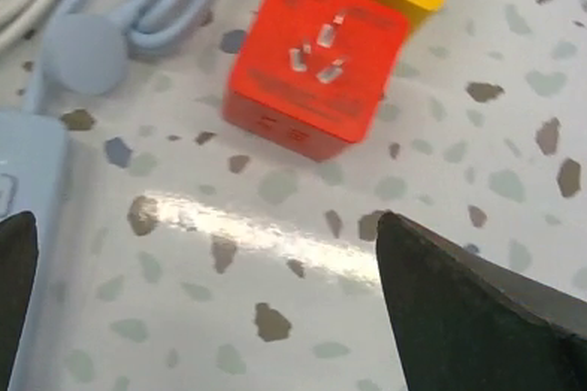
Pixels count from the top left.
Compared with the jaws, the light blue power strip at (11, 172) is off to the left.
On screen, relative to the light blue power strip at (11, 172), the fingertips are lower.
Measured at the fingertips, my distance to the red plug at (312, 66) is 0.112 meters.
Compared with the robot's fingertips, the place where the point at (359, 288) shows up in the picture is lower.
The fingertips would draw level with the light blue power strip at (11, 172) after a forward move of 0.075 meters.
